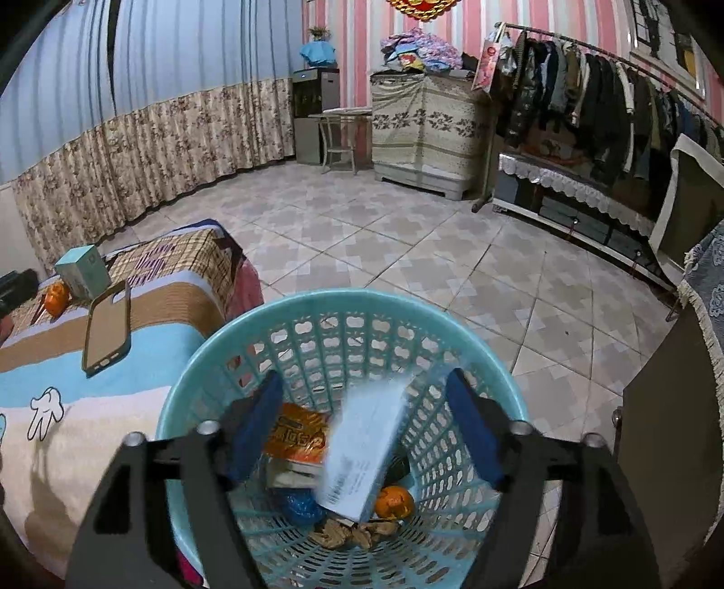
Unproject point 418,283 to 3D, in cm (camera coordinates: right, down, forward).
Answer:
(21.3, -5.4, 107.0)

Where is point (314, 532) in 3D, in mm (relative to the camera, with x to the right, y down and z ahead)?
(-57, 271, 234)

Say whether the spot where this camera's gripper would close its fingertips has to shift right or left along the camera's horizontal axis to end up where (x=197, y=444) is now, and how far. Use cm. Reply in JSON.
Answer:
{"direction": "left", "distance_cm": 4.7}

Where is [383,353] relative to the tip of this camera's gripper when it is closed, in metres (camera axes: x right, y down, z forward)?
(0.018, 0.017, 0.133)

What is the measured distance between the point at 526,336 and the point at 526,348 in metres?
0.055

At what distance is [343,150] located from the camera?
228.7 centimetres

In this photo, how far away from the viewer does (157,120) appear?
4.836 feet

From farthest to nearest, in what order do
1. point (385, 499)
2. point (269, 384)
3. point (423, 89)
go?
1. point (423, 89)
2. point (385, 499)
3. point (269, 384)

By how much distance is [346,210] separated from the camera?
160.9cm

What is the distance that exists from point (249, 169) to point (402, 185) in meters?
1.688

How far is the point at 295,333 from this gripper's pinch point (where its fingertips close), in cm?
12.8

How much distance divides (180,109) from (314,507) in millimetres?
2735

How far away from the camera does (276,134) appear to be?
2.447 metres

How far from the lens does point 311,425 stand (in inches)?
10.71

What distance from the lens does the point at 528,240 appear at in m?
1.389

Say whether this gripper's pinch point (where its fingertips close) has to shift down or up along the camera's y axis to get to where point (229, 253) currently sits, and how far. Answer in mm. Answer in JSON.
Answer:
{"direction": "up", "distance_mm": 116}

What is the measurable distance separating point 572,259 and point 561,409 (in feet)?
3.399

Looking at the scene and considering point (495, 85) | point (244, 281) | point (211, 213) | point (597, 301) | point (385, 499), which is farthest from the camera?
point (211, 213)

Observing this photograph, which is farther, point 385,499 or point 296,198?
point 296,198

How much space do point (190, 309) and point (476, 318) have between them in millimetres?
889

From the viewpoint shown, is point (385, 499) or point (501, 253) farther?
point (501, 253)

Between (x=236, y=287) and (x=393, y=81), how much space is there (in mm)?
1828

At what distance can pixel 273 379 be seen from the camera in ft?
0.341

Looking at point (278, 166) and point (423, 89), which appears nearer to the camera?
point (423, 89)

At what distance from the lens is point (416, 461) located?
30.5cm

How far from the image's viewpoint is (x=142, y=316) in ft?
0.781

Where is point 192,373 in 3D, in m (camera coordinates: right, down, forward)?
(-0.124, 0.056, 0.171)
